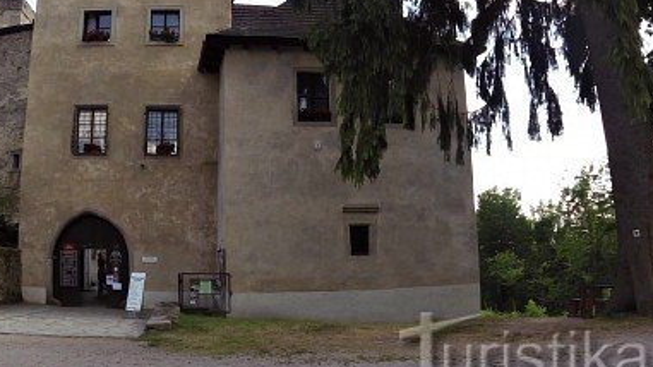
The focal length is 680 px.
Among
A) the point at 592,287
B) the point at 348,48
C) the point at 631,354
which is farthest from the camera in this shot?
the point at 592,287

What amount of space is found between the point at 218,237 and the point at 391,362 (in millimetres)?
10650

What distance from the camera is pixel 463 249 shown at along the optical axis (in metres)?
17.8

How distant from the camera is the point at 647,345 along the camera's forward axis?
8.39 m

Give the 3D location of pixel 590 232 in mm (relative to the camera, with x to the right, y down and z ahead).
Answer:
(18118, 3297, 49051)

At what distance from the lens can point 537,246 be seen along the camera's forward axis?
200 ft

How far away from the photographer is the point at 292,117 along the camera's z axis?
56.3 ft

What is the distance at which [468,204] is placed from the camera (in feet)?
59.2

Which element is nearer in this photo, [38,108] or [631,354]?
[631,354]

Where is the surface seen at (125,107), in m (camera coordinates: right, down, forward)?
(-5.88, -2.23, 19.29)

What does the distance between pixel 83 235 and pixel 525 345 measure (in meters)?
13.6

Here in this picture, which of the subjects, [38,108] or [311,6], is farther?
[38,108]

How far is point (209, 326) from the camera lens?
1282cm

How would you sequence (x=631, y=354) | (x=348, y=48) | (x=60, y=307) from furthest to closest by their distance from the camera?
(x=60, y=307) → (x=348, y=48) → (x=631, y=354)

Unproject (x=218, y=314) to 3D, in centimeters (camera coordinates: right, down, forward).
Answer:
(-246, 296, 1535)

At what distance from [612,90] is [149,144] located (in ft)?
41.3

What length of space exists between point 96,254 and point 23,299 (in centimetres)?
232

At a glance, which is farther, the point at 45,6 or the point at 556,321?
the point at 45,6

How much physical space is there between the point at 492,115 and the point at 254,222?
6251 mm

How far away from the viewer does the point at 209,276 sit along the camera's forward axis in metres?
16.6

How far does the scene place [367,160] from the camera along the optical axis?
399 inches

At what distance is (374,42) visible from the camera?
396 inches

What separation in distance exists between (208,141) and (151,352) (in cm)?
1069
